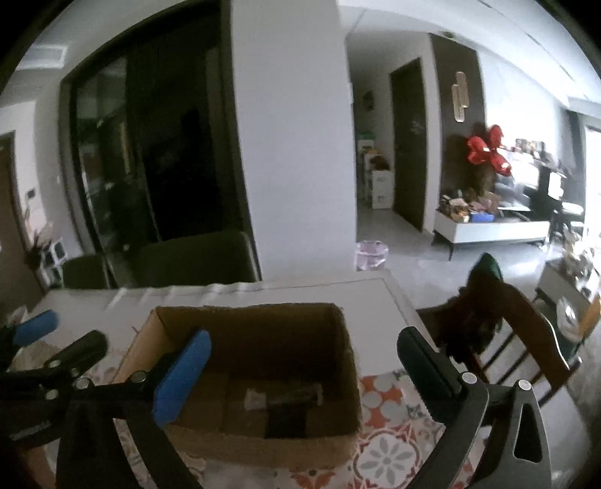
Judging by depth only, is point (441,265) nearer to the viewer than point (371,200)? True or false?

true

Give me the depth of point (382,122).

302 cm

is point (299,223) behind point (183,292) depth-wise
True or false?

true

